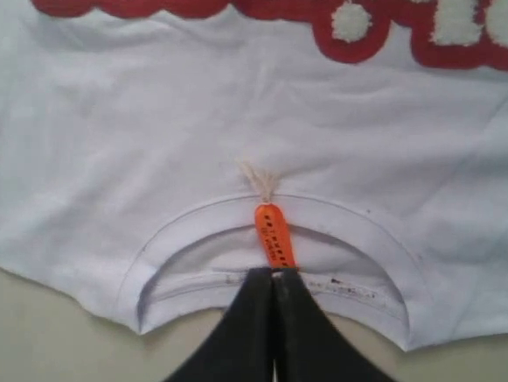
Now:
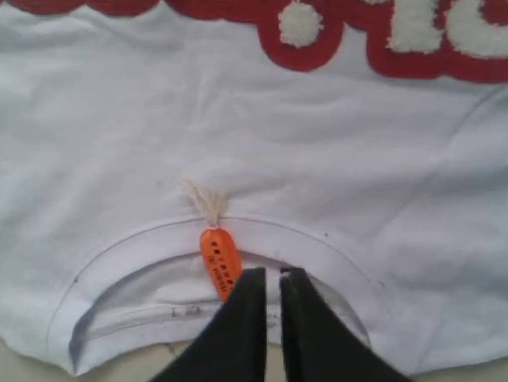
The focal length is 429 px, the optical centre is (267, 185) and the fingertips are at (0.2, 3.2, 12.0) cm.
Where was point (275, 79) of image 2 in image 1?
[327, 70]
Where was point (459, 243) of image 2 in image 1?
[494, 220]
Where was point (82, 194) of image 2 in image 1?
[152, 173]
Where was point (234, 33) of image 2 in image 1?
[291, 31]
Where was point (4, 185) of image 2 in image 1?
[86, 165]
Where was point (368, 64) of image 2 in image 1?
[412, 56]
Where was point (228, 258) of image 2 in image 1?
[278, 230]
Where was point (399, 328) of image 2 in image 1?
[434, 299]
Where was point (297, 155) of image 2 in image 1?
[344, 139]
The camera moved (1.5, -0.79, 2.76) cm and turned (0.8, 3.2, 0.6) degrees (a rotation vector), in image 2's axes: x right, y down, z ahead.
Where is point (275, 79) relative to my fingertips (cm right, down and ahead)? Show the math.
Same point in image 1: (327, 70)
Lens distortion: small
With the camera's turn undone = (327, 70) rotated by (-0.8, -3.2, -0.6) degrees = (301, 77)
Disparity in x = 301 - 275 = 26 px
Pixels from centre = 301 - 267 = 34 px
Depth = (focal length * move right - pixels from centre * move ahead) / disparity = (429 * 1.5 - 34 * 2.76) / 26 = (643.5 - 93.84) / 26 = 549.66 / 26 = 21.1 cm
Right of the camera = (x - centre x) * depth / focal length = (275 - 267) * 21.1 / 429 = 0.4 cm
Down from the camera = (y - centre y) * depth / focal length = (79 - 185) * 21.1 / 429 = -5.2 cm
Offset = (right, down, depth) - fingertips = (0.4, -5.2, 21.1) - (0.2, 3.2, 12.0) = (0.2, -8.4, 9.1) cm
Between the fingers? no
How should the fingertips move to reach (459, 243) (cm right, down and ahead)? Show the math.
Same point in image 1: (494, 220)
Lens distortion: small
With the camera's turn undone = (494, 220) rotated by (-0.8, -3.2, -0.6) degrees = (465, 223)
Disparity in y = 223 - 243 = -20 px
Pixels from centre = 223 - 185 = 38 px
Depth = (focal length * move down - pixels from centre * move ahead) / disparity = (429 * (-0.79) - 38 * 2.76) / (-20) = (-338.91 - 104.88) / (-20) = -443.79 / (-20) = 22.2 cm
Right of the camera: about 9.8 cm
Down from the camera: about 2.9 cm
Offset = (right, down, depth) - fingertips = (9.8, 2.9, 22.2) - (0.2, 3.2, 12.0) = (9.6, -0.3, 10.2) cm
Between the fingers? no
